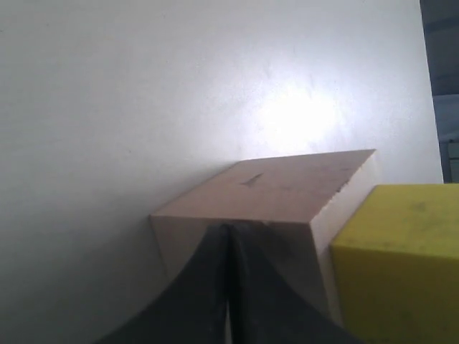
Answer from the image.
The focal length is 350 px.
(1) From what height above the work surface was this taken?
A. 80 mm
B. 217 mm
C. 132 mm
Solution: C.
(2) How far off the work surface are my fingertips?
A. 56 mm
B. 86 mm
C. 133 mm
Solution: A.
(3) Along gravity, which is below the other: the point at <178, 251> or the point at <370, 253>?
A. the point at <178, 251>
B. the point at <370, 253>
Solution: A.
